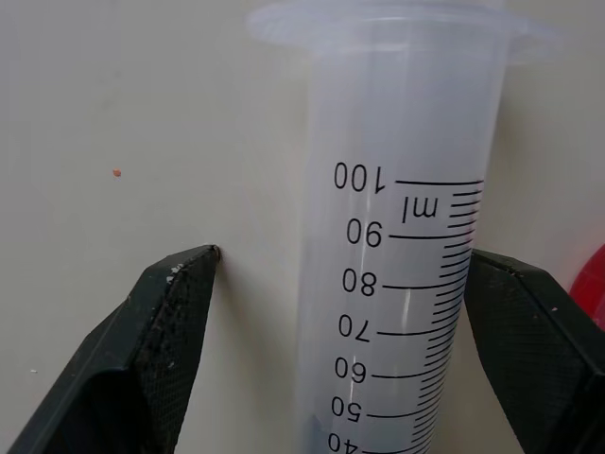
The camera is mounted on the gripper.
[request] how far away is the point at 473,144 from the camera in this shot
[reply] About 2.9 in from the camera.
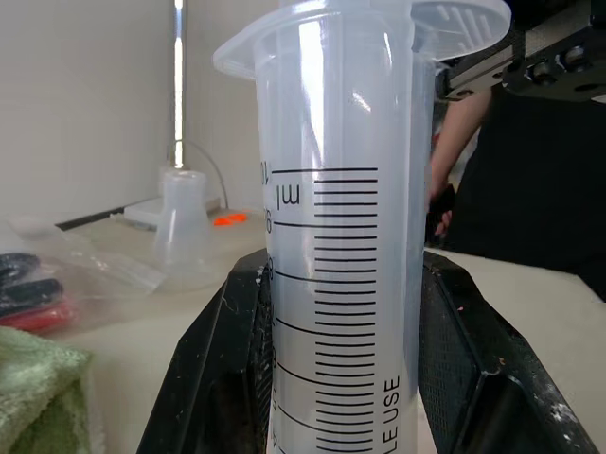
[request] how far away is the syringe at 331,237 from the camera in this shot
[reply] About 2.9 in from the camera.
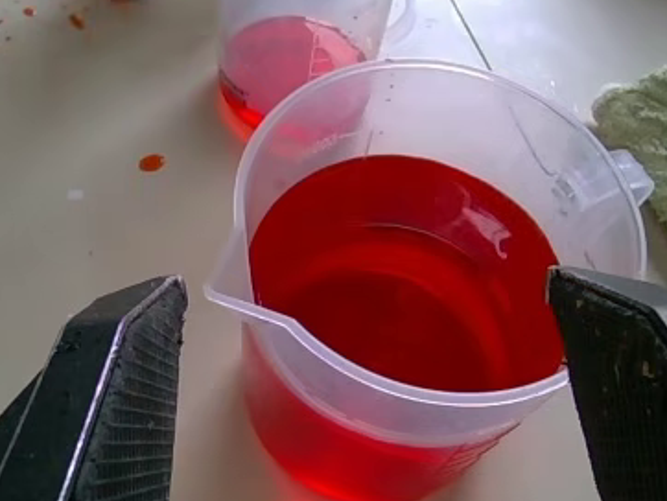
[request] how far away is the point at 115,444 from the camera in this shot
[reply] About 2.7 in from the camera.
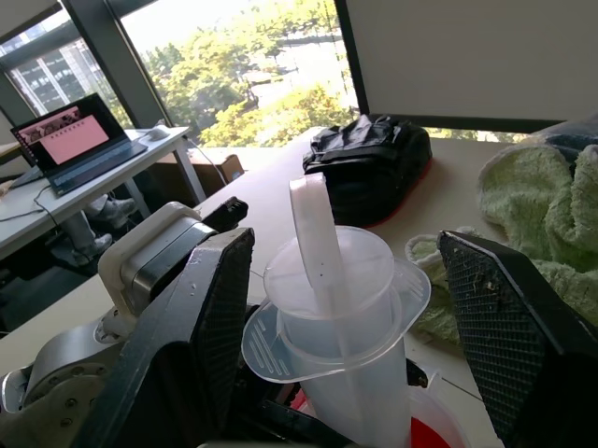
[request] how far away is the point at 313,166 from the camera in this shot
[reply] About 20.5 in from the camera.
